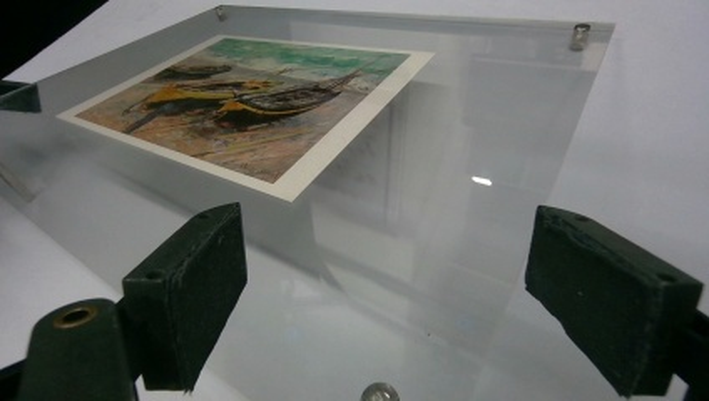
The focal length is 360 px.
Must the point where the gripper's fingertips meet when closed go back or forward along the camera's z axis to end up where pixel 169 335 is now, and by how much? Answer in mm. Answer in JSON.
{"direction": "back", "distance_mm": 47}

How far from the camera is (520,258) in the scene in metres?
0.145

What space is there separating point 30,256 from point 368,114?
23.5 centimetres

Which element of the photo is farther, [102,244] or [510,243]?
[102,244]

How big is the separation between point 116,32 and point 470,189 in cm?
44.9

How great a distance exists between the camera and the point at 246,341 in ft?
0.514

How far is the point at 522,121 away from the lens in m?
0.183

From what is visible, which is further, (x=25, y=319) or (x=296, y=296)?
(x=25, y=319)

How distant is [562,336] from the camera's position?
0.125m

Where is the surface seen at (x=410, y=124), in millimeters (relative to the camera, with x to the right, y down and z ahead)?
(32, -42, 203)

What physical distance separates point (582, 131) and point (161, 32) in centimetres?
39.4

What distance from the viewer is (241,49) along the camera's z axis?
0.820 feet

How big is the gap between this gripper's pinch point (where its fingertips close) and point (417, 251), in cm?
5.2

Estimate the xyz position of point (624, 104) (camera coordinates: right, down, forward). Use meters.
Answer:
(0.129, -0.046, 0.172)

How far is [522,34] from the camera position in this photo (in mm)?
220

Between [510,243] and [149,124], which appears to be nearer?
[510,243]

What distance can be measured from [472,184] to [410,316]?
0.068 meters

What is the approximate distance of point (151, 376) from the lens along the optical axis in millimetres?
67

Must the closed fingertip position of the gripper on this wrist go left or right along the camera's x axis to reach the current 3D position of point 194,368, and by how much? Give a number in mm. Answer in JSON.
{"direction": "left", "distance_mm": 40}

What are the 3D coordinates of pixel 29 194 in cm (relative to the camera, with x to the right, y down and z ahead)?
(-24.4, -0.4, 27.2)

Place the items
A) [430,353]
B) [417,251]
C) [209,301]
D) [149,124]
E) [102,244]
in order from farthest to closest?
[102,244] → [149,124] → [417,251] → [430,353] → [209,301]

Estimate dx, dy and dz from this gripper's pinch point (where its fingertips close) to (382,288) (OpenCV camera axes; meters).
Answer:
(0.003, 0.031, 0.041)

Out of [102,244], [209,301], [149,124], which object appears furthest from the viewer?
[102,244]

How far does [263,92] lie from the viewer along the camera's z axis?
192 mm

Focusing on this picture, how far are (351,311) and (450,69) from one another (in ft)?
0.510

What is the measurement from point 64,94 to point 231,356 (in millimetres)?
353

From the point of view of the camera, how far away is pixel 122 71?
1.147ft
